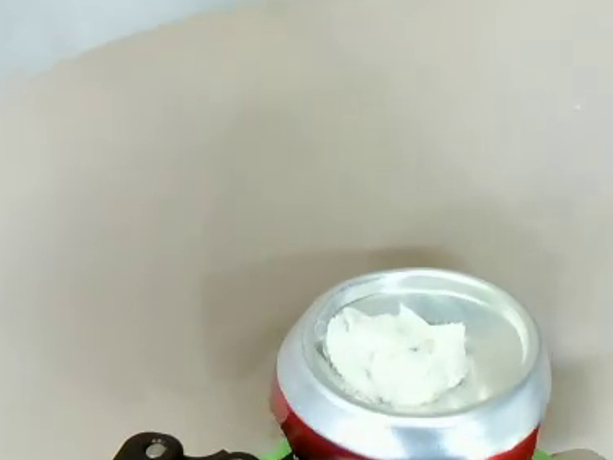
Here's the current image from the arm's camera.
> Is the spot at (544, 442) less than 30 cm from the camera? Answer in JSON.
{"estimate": true}
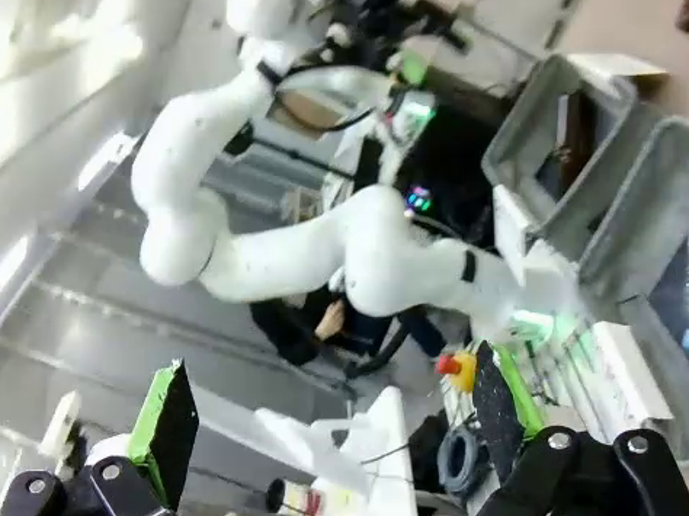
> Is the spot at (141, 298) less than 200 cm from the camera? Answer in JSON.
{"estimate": false}
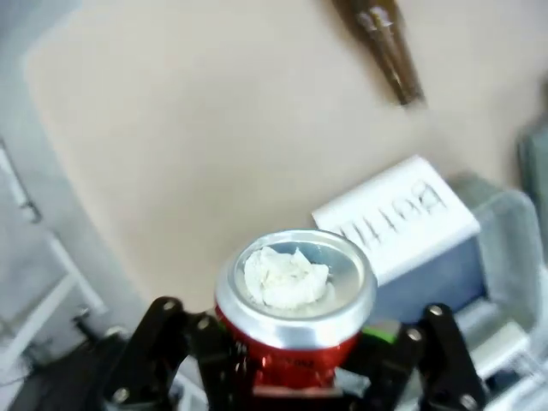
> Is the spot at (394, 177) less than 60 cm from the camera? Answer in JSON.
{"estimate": true}
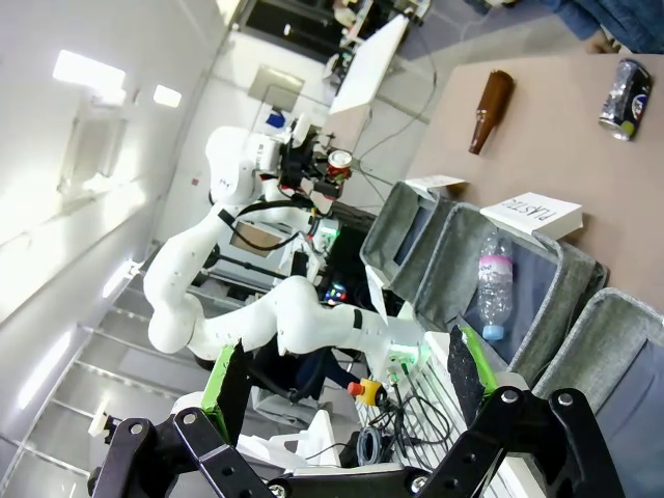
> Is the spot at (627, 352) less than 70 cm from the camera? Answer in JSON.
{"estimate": true}
